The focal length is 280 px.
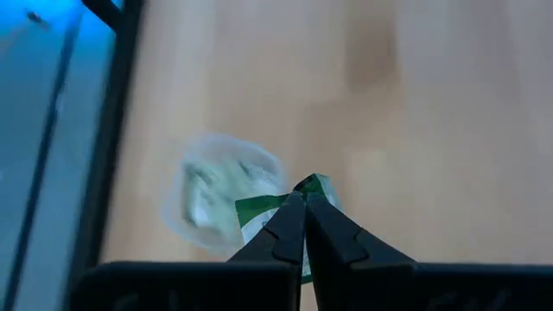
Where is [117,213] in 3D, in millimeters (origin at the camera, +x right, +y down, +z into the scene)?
(-164, 57, 281)

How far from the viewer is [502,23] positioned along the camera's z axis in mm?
239

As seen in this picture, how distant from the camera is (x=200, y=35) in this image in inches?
12.28

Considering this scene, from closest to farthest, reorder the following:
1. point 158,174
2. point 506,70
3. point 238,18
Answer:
point 506,70 < point 158,174 < point 238,18

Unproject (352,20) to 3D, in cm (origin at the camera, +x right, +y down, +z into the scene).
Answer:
(7.2, -13.6, 27.3)

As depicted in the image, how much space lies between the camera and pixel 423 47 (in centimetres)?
25.0

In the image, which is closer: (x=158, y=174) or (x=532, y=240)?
(x=532, y=240)

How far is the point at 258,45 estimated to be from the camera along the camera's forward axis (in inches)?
11.47

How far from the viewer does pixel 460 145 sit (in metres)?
0.224

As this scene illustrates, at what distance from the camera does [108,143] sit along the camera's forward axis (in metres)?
0.288

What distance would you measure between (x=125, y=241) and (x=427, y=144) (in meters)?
0.291

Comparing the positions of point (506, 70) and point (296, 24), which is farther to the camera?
point (296, 24)

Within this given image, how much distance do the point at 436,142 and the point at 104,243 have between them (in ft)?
1.056

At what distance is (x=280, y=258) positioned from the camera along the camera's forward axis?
60 millimetres

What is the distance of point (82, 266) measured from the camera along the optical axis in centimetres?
25.8

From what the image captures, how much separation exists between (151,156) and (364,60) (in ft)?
0.759

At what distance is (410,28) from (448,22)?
1.25 inches
